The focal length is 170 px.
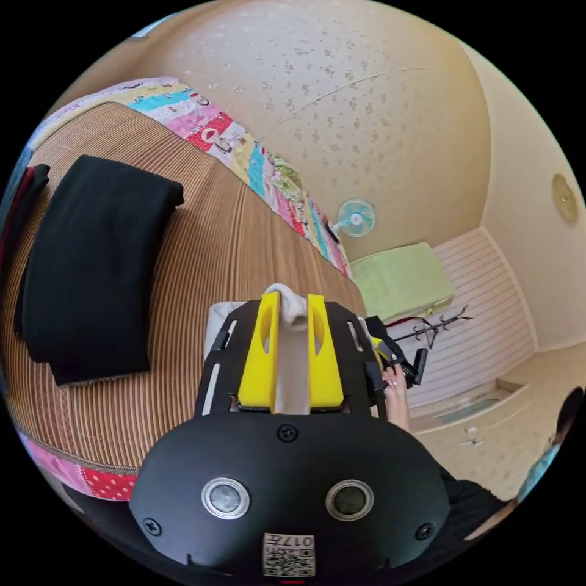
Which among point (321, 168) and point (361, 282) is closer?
point (321, 168)

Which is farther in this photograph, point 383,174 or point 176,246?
point 383,174

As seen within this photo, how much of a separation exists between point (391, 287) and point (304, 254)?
5.763 ft

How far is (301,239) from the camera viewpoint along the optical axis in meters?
0.919

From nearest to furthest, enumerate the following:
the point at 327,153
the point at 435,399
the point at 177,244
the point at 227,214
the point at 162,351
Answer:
the point at 162,351
the point at 177,244
the point at 227,214
the point at 327,153
the point at 435,399

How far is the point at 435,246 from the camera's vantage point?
2.283 meters

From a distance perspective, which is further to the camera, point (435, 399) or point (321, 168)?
point (435, 399)

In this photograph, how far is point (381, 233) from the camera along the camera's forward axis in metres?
2.014

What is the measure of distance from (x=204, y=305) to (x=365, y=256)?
248.3 cm

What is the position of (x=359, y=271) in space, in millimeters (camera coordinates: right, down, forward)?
(931, -406, 2378)

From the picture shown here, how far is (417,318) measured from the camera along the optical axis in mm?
2148

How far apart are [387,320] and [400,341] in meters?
0.466

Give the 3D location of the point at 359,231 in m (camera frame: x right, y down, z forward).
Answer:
(0.627, -0.667, 1.539)

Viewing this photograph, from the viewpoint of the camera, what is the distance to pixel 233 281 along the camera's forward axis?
41.9 centimetres

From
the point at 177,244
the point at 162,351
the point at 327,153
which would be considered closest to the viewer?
the point at 162,351

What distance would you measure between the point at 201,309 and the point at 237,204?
1.413 feet

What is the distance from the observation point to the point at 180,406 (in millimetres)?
209

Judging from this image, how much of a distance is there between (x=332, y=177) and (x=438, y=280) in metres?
1.915

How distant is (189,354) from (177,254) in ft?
0.678

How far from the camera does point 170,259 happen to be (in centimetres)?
28.7

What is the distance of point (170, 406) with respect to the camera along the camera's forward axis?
19.4 cm

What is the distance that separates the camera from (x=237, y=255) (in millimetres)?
464

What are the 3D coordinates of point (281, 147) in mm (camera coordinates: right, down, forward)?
(-118, -1228, 1059)
